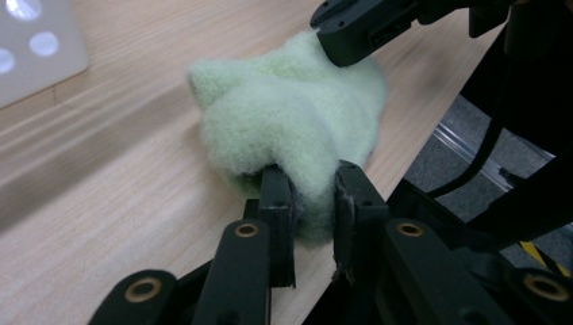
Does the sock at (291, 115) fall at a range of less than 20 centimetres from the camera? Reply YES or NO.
YES

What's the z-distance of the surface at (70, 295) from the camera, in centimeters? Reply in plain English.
Around 8.9 centimetres.

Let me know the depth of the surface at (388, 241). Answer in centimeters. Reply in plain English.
Roughly 6.5 centimetres from the viewpoint.

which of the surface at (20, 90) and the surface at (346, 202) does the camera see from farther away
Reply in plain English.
My answer is the surface at (20, 90).

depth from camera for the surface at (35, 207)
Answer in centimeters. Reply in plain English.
About 9.8 centimetres from the camera.

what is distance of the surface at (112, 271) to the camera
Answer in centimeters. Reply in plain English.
Looks like 9.5 centimetres.

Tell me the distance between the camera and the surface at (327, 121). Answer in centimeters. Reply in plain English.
Its depth is about 10.3 centimetres.

